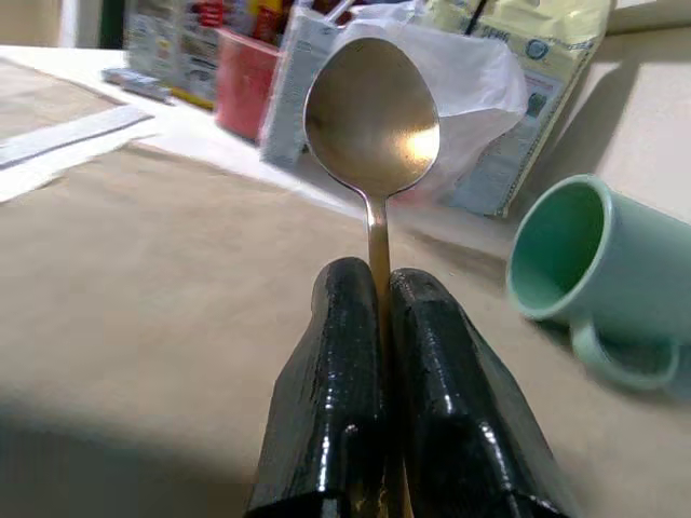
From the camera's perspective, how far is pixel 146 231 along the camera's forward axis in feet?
0.625

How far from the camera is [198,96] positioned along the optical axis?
1.556 ft

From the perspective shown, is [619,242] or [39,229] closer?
[39,229]

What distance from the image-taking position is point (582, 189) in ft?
0.811

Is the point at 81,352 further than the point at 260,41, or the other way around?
the point at 260,41

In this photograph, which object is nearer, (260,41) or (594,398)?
(594,398)

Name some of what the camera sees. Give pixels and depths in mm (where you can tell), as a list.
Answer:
- mug (588, 271)
- metal spoon (373, 113): 131 mm

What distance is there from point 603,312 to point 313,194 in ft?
0.641

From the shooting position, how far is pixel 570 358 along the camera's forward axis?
207mm

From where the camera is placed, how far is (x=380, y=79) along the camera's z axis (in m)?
0.134

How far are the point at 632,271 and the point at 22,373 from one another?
241mm

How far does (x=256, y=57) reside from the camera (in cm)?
37.6

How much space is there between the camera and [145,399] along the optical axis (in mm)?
112

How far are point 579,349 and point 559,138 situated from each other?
308 mm

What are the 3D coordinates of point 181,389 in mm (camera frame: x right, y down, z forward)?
(-45, 36, 119)

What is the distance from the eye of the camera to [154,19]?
0.458m

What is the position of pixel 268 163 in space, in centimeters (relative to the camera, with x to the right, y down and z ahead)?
(-6.6, -7.5, 36.4)

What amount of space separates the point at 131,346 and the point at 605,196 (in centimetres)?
22.0
